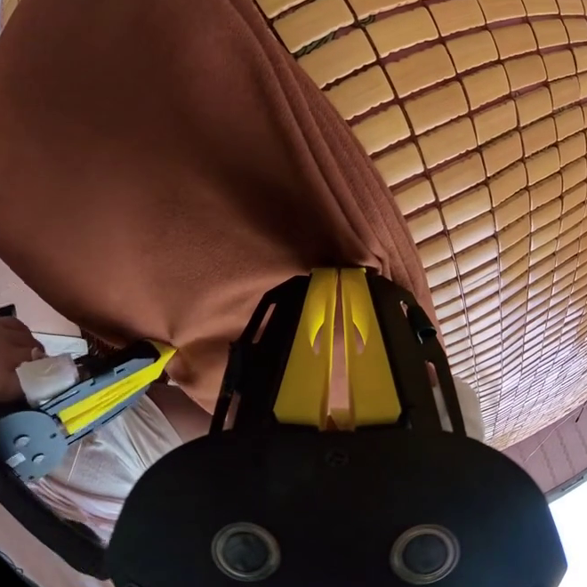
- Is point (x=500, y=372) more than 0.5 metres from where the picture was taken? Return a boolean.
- False
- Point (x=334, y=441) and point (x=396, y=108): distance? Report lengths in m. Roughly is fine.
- About 0.16 metres
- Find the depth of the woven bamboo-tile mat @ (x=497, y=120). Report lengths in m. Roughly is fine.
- About 0.10 metres
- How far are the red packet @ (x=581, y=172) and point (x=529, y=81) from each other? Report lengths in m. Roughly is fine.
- No red packet in this image
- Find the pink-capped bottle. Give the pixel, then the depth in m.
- Not found
